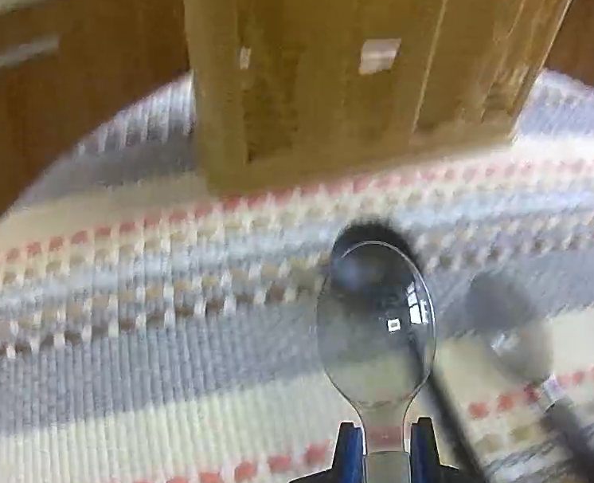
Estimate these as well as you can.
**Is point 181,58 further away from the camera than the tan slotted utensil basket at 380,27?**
Yes.

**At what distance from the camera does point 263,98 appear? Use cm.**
20.0 cm.

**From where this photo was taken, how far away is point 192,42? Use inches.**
7.3 in.

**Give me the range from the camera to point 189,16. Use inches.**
6.9 in.

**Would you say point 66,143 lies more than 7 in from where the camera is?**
Yes.

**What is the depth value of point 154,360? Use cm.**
18.3 cm.

